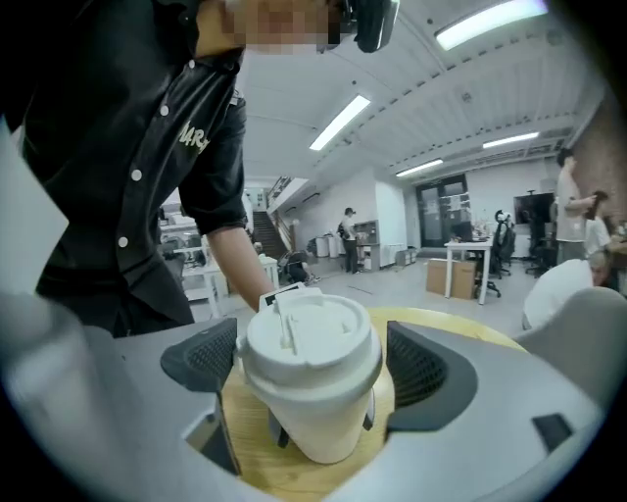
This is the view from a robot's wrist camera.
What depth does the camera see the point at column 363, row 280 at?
3075 millimeters
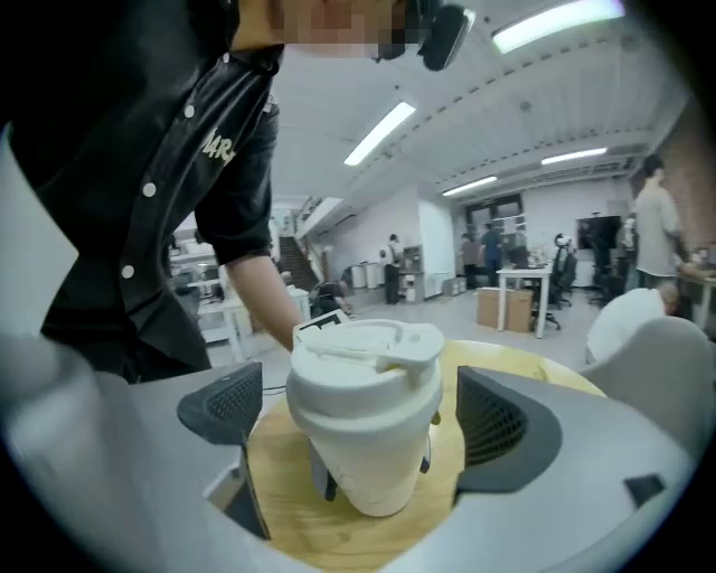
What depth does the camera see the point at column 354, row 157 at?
2078 millimeters
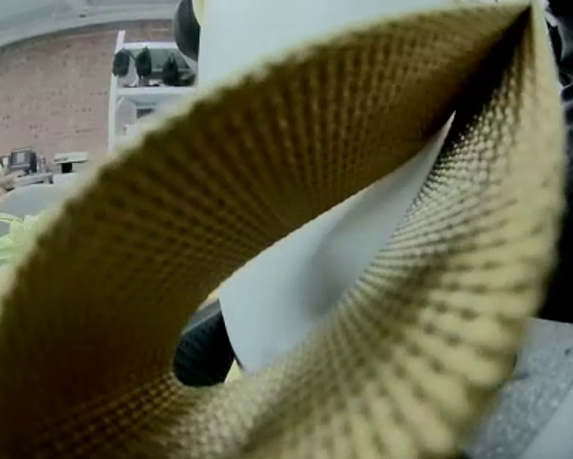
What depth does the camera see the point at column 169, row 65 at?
1458 millimeters
